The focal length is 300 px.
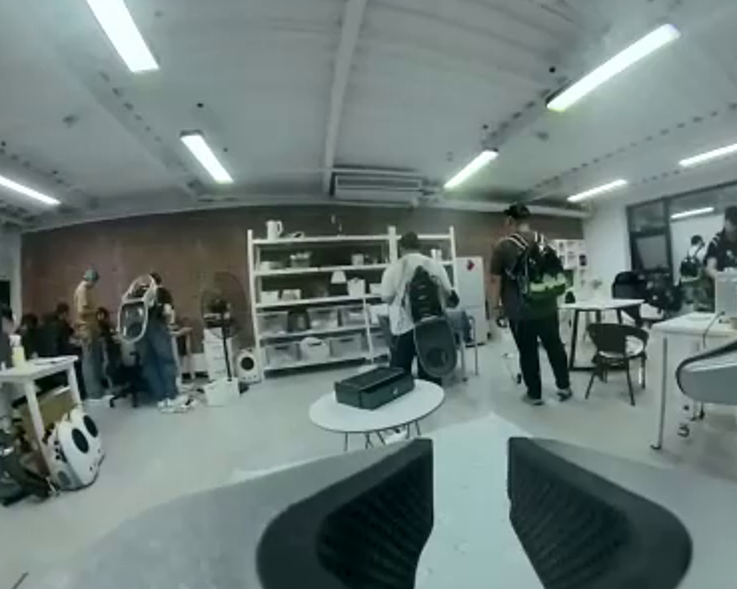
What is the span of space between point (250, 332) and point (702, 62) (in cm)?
605.3

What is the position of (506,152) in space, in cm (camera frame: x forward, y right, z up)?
(358.2, 177.4, 198.3)

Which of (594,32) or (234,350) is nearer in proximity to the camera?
(594,32)

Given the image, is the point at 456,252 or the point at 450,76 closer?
the point at 450,76

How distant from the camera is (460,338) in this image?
123.77 inches

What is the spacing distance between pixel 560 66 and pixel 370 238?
3215 millimetres

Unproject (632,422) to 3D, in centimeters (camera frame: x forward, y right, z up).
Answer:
(149.8, 179.8, -96.2)

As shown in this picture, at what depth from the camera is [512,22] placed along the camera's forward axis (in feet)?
4.868

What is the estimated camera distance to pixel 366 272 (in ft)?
15.399

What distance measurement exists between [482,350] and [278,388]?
9.615 ft

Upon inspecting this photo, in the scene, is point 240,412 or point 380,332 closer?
point 240,412

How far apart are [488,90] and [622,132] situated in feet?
6.454

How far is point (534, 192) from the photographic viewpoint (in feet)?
15.635

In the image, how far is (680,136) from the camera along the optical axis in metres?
2.093

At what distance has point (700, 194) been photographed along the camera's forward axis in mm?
2832

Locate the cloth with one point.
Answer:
(472, 574)

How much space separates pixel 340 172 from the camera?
4.169m

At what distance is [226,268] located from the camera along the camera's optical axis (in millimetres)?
4723
